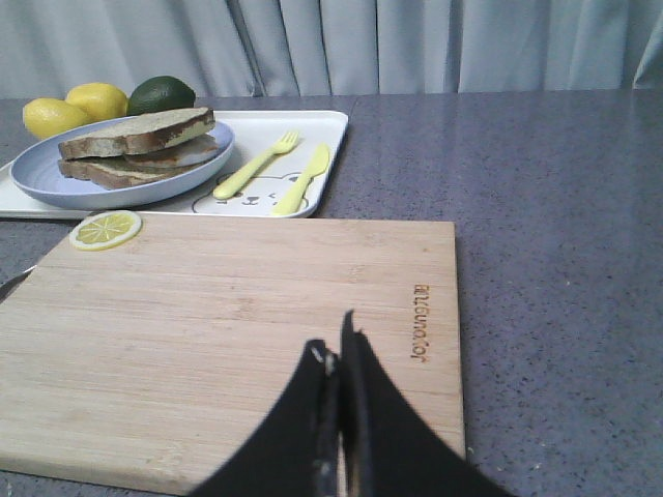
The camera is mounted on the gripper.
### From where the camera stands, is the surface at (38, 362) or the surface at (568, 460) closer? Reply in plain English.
Of the surface at (568, 460) and the surface at (38, 362), the one nearer the lens is the surface at (568, 460).

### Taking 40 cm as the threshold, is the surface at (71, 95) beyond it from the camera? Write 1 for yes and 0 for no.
1

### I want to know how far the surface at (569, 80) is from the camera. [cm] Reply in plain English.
Along the camera's viewing axis, the surface at (569, 80) is 68.8 cm out.

